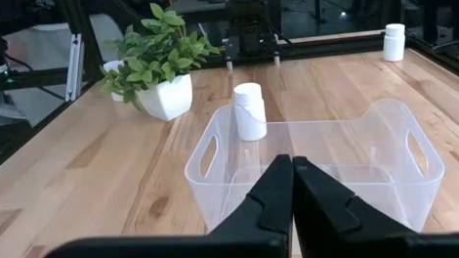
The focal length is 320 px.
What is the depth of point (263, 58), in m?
0.73
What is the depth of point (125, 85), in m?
0.45
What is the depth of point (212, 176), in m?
0.31
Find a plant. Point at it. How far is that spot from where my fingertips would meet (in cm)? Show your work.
Where the fingertips would meet: at (296, 167), depth ≈ 10.9 cm
Plant: at (160, 54), depth ≈ 45.2 cm
Forward = object depth - fingertip depth = 45.2 - 10.9 = 34.3 cm
Right of the fingertips ≈ -16.1 cm
Down from the fingertips ≈ -10.4 cm
Distance = √(forward² + right² + down²) = √(34.3² + (-16.1)² + (-10.4)²) = 39.3 cm
